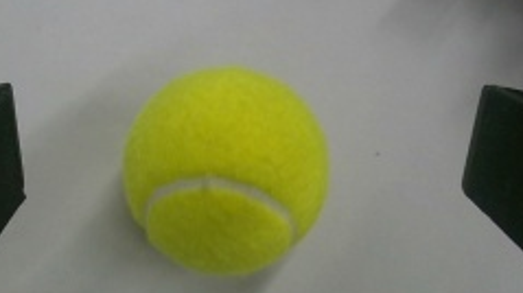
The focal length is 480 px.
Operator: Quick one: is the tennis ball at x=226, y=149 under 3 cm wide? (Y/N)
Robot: N
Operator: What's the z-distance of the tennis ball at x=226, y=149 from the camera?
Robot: About 12.7 cm.
